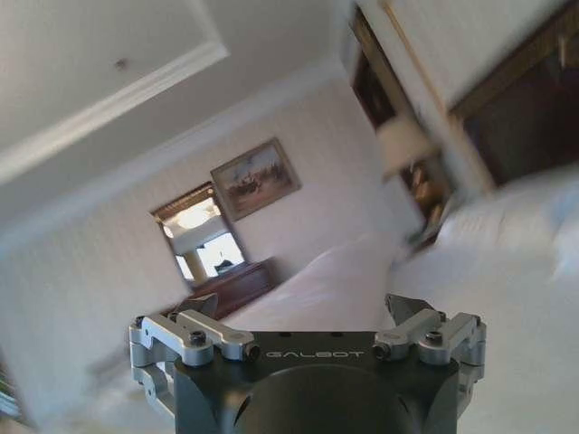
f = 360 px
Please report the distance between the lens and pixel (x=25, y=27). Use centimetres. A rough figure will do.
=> About 193 centimetres
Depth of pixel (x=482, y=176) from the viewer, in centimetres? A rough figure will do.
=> About 195 centimetres
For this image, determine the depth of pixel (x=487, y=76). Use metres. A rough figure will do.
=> About 1.45 metres
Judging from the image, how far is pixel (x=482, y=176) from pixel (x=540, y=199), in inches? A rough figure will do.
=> About 37 inches
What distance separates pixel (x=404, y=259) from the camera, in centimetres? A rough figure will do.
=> About 167 centimetres
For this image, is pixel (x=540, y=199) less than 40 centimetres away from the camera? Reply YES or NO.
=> NO
